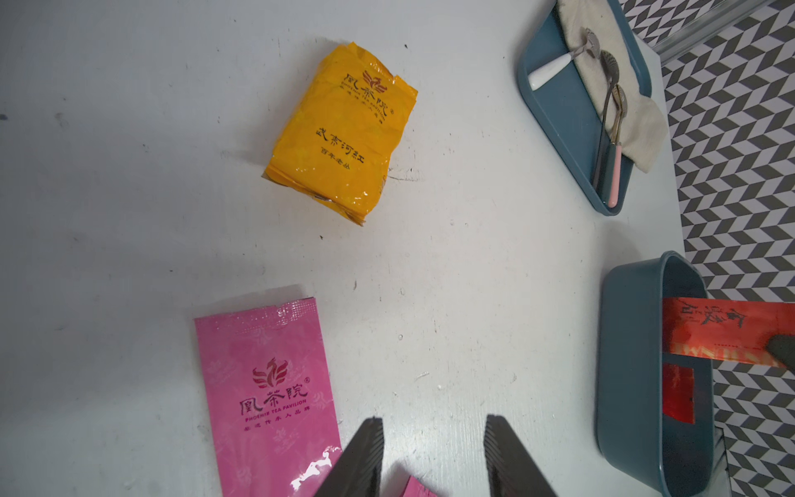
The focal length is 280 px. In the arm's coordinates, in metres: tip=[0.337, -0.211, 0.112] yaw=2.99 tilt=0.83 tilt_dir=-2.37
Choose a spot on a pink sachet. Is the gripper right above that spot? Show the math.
Pink sachet: at (261, 347)
Going straight down, the gripper lands at: (333, 368)
Error right in the image: about -0.037 m
Error up in the image: about 0.013 m
Image right, in the arm's axes = (cos(yaw), sin(yaw)) = (cos(2.99), sin(2.99)) = (-0.989, 0.151)
Image up, in the arm's axes = (-sin(yaw), cos(yaw)) = (-0.151, -0.989)
Move = error right * image right + error up * image up = -0.037 * (-0.989, 0.151) + 0.013 * (-0.151, -0.989) = (0.035, -0.018) m
Goal = tip + move = (0.337, -0.211) + (0.035, -0.018) = (0.372, -0.229) m
Distance to move = sqrt(0.035^2 + (-0.018)^2) = 0.039 m
Lined up (within 0.02 m)? 0.039 >= 0.02, so no
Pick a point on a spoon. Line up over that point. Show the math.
Spoon: at (542, 75)
Going straight down, the gripper lands at: (333, 368)
Error right in the image: about 0.213 m
Error up in the image: about 0.262 m
Image right, in the arm's axes = (cos(yaw), sin(yaw)) = (cos(2.99), sin(2.99)) = (-0.989, 0.151)
Image up, in the arm's axes = (-sin(yaw), cos(yaw)) = (-0.151, -0.989)
Move = error right * image right + error up * image up = 0.213 * (-0.989, 0.151) + 0.262 * (-0.151, -0.989) = (-0.250, -0.227) m
Goal = tip + move = (0.337, -0.211) + (-0.250, -0.227) = (0.087, -0.438) m
Distance to move = sqrt((-0.250)^2 + (-0.227)^2) = 0.338 m
Lined up to begin with (within 0.02 m)? 0.338 >= 0.02, so no
